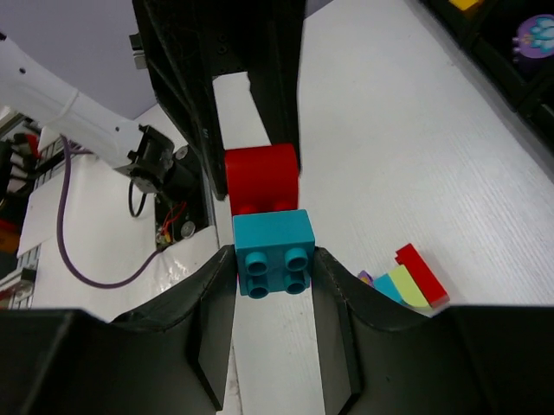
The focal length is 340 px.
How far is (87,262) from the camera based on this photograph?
2.251ft

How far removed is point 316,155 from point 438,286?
258mm

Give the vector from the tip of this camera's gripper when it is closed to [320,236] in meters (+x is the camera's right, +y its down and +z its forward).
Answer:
(0.062, 0.020, 0.307)

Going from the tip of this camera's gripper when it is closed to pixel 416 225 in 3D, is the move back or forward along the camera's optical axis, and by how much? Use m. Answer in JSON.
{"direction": "forward", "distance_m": 0.251}

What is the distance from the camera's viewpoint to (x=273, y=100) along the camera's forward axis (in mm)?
168

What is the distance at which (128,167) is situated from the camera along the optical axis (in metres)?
0.495

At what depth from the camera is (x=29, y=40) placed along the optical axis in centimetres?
62.1

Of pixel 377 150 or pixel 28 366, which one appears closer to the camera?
pixel 28 366

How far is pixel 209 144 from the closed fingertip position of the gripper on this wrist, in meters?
0.056

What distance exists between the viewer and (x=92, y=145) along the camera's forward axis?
459 mm

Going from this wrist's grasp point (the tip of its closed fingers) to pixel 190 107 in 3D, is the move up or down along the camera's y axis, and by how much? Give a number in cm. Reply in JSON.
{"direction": "up", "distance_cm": 6.6}

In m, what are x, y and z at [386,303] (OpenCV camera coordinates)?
(0.027, 0.024, 0.083)

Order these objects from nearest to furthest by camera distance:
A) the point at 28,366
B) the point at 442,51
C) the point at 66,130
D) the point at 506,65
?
1. the point at 28,366
2. the point at 506,65
3. the point at 66,130
4. the point at 442,51

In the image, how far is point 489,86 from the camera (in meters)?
0.425

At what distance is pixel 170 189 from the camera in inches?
22.35

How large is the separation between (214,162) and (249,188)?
0.069ft

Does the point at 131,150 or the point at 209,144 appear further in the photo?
the point at 131,150

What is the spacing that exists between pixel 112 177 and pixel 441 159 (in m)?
0.678

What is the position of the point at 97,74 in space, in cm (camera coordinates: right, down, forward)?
(-36.8, -27.4, 70.4)

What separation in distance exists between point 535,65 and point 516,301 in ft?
0.864

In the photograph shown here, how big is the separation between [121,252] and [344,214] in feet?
1.435

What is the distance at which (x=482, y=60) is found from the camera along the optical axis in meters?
0.407

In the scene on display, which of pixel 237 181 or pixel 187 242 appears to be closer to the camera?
pixel 237 181

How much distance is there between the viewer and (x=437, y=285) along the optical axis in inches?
13.20

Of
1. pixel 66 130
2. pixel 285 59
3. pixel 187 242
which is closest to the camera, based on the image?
pixel 285 59

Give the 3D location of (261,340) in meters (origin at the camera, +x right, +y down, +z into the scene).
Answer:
(-0.016, 0.172, 0.436)

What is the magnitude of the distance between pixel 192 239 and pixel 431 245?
363 mm
